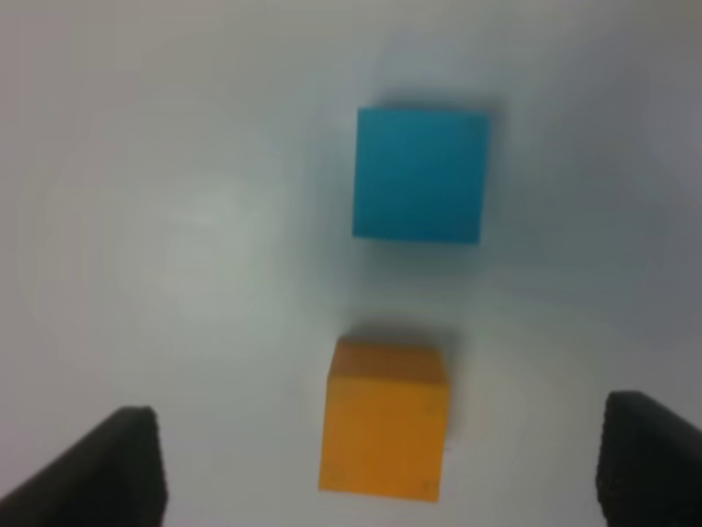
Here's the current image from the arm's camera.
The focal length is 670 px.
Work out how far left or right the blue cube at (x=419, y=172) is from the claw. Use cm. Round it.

Right 2 centimeters.

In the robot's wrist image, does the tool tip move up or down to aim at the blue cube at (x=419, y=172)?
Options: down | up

up

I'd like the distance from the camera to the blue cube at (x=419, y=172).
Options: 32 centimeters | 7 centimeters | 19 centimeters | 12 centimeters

19 centimeters

